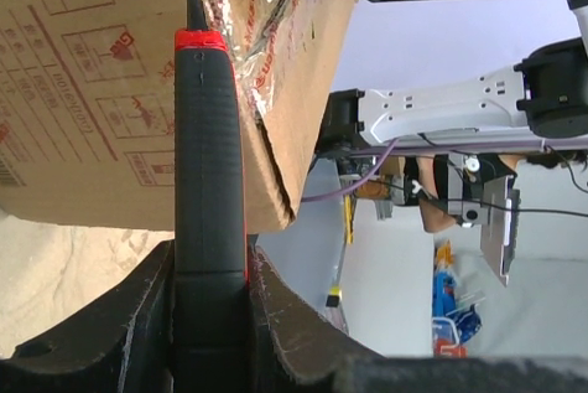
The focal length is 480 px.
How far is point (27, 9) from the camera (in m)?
0.18
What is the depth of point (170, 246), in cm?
13.7
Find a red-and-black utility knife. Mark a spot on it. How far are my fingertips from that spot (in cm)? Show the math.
Where the fingertips would meet: pixel (211, 253), depth ~ 14.8 cm
Red-and-black utility knife: pixel (209, 358), depth ~ 10.5 cm
Ahead = object depth - fingertip depth = 10.5 - 14.8 = -4.3 cm
Right of the fingertips ~ 0.2 cm
Down from the fingertips ~ 1.6 cm
Straight-line distance = sqrt(ahead**2 + right**2 + down**2) = sqrt((-4.3)**2 + 0.2**2 + 1.6**2) = 4.6 cm
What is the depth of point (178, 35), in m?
0.12
